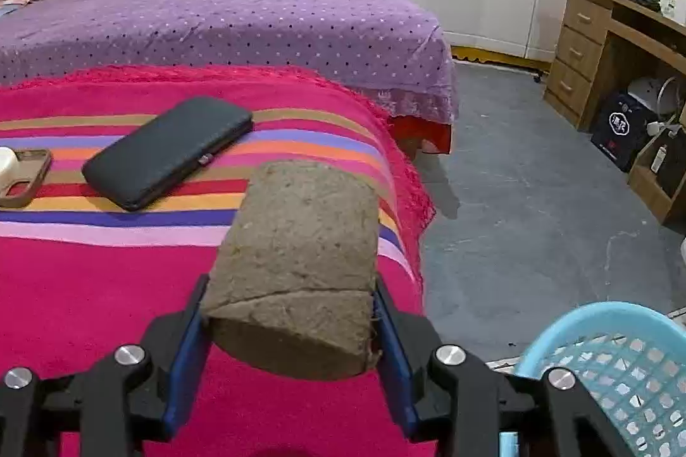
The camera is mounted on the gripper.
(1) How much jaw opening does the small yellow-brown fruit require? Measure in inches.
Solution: not in frame
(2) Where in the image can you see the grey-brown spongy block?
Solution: <300, 263>
